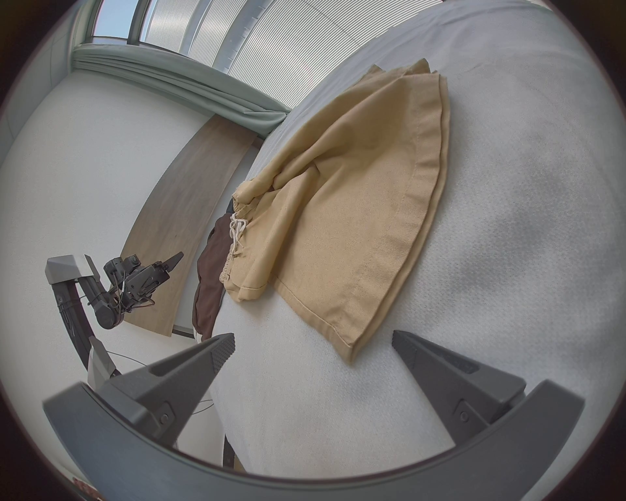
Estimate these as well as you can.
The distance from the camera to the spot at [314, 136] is 6.8in.
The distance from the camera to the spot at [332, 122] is 6.0in.
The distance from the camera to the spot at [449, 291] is 2.6in.
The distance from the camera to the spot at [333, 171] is 6.5in.
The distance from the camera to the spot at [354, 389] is 3.1in.
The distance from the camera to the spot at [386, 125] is 4.5in.
